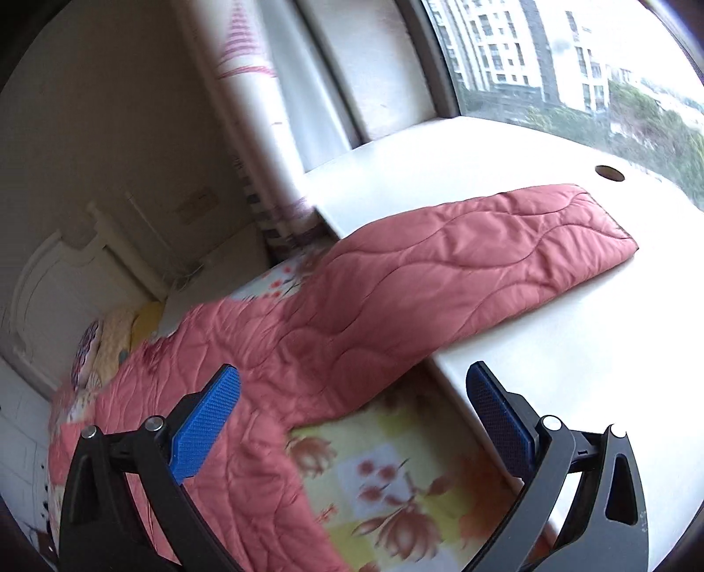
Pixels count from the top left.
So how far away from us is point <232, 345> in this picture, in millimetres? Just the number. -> 307
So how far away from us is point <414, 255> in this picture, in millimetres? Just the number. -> 188
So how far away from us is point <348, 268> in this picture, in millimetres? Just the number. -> 220
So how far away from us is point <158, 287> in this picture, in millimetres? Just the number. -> 979
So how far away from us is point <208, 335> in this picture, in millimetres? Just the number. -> 345
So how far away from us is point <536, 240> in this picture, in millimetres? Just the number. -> 157
